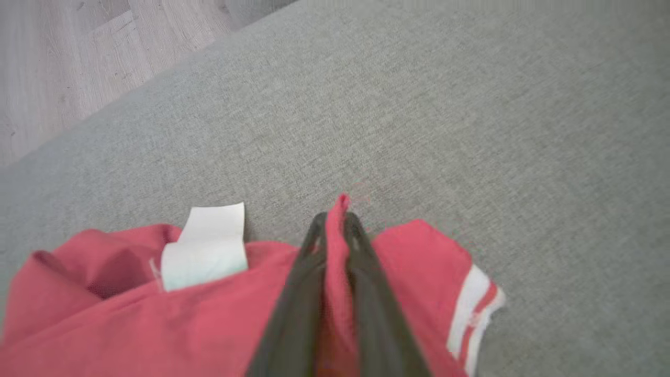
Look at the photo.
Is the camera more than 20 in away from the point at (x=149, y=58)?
Yes

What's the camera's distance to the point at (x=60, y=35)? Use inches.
27.5 in

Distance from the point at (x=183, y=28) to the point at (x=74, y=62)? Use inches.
13.0 in

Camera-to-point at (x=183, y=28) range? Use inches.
26.2 in

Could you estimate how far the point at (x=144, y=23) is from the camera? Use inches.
26.8 in

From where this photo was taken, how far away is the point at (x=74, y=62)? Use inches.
26.2 in

